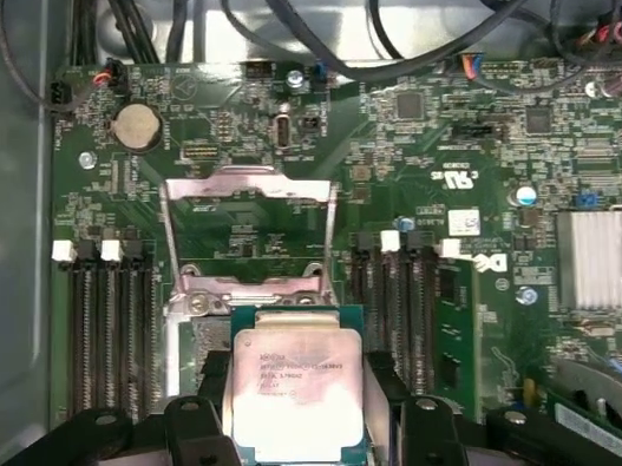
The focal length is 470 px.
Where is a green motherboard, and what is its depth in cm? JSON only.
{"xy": [427, 161], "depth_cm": 21.0}
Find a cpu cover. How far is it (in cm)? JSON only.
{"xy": [251, 184], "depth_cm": 20.7}
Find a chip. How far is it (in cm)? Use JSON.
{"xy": [292, 384], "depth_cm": 15.4}
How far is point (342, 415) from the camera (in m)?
0.15
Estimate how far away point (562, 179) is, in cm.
20.8
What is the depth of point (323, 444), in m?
0.15
